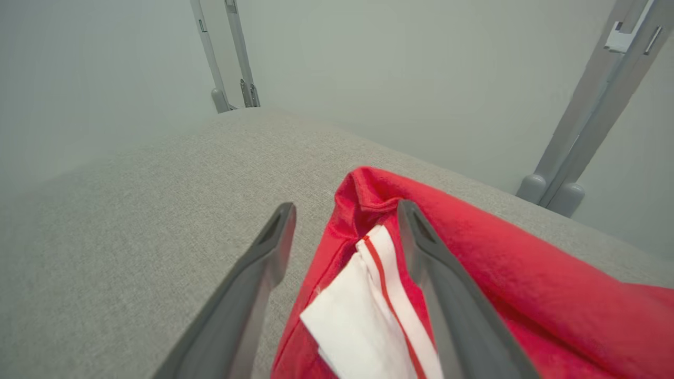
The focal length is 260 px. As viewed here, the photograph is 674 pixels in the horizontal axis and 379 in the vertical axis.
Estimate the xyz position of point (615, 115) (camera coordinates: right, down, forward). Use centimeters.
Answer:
(43.1, -11.4, 38.1)

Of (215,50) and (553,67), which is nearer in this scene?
(553,67)

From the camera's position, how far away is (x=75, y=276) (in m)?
0.203

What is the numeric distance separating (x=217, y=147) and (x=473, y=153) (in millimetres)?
498

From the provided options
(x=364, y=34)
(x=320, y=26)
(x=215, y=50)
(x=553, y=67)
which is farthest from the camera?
(x=215, y=50)

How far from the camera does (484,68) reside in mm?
465

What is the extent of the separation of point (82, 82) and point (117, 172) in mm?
600

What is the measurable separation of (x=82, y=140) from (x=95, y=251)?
74.6 centimetres

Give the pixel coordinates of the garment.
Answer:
[474,247]

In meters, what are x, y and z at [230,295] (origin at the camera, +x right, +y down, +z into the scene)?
(-0.027, 0.027, 0.066)

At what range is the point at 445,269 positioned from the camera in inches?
2.88

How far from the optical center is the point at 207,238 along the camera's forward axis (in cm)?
22.8

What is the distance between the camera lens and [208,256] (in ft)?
0.700

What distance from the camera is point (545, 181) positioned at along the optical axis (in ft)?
1.616

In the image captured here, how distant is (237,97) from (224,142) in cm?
78.0

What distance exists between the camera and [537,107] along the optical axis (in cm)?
44.0

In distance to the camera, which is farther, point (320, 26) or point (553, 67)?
point (320, 26)

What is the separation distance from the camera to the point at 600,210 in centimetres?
45.6
